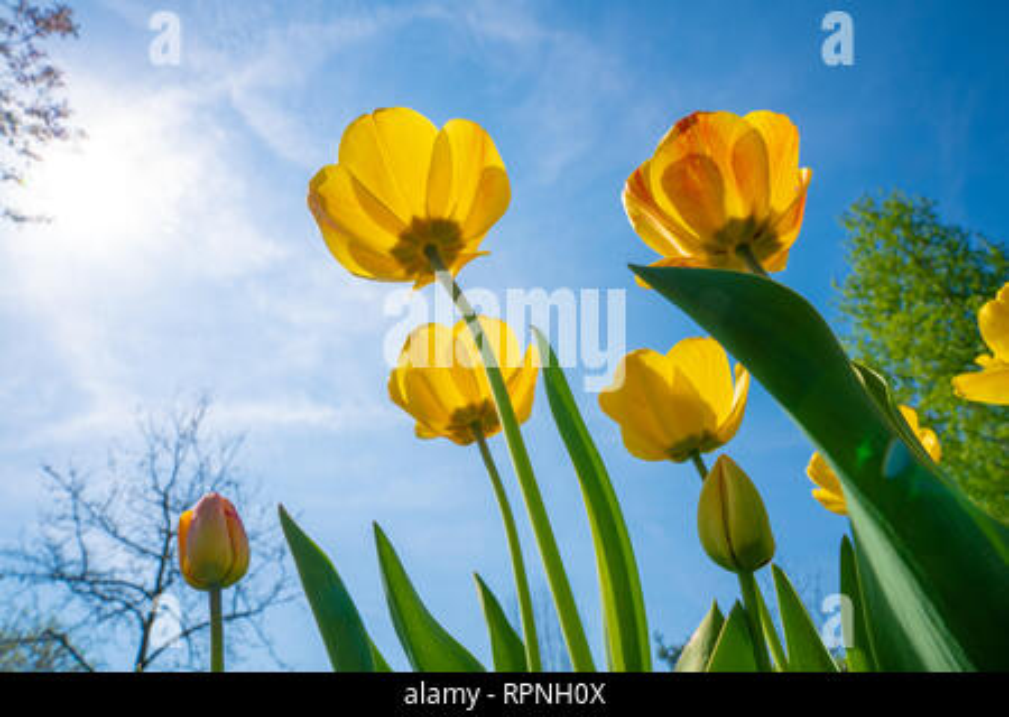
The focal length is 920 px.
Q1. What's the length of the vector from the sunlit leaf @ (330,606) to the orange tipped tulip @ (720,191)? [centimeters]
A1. Roughly 23.0 centimeters.

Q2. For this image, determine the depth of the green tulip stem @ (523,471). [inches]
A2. The green tulip stem @ (523,471) sits about 12.9 inches away.

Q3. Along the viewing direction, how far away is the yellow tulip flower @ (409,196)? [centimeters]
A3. I'd say 39.6 centimeters.

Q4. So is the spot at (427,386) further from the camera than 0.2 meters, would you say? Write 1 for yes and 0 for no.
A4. 1

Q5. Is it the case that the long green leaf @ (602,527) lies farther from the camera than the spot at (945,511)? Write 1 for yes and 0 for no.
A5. 1

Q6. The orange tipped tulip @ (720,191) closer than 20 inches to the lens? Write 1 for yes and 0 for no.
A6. 1

